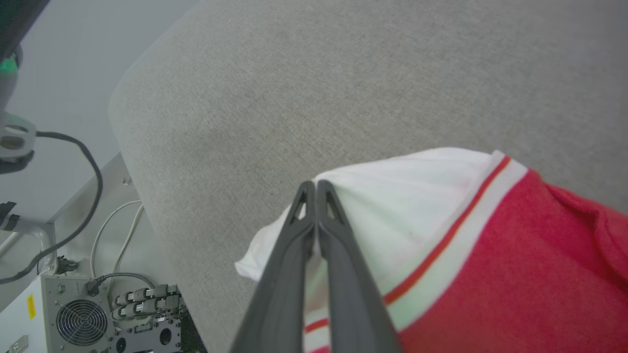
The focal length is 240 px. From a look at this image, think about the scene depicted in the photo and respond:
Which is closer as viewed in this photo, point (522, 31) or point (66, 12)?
point (522, 31)

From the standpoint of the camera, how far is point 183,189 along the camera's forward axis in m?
0.24

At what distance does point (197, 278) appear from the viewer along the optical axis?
0.667ft

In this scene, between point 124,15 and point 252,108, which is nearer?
point 252,108

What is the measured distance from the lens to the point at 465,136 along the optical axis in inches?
6.33

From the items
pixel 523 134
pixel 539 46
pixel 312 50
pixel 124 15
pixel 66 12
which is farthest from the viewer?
pixel 124 15

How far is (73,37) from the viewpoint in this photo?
0.55 metres

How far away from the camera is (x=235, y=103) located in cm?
25.1

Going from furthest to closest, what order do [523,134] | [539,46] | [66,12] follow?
[66,12]
[539,46]
[523,134]

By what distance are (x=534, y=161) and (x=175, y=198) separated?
0.30m

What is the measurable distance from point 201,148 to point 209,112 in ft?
0.14

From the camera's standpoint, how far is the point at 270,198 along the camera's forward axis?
0.640 ft

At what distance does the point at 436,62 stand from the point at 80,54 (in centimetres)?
81.9

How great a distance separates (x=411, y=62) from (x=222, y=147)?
18.9cm

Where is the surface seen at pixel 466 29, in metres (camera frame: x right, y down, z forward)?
(0.131, -0.123, 0.199)

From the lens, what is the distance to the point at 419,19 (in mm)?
219

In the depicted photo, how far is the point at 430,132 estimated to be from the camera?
0.555 feet

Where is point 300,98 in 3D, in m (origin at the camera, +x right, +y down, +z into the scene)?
(-0.012, -0.069, 0.221)

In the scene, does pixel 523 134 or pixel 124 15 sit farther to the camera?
pixel 124 15

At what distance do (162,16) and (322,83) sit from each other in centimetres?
69.5

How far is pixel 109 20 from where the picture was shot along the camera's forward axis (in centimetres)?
57.4

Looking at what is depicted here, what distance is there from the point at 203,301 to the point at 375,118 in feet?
0.67

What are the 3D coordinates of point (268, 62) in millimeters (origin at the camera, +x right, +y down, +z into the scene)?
(-49, -121, 259)
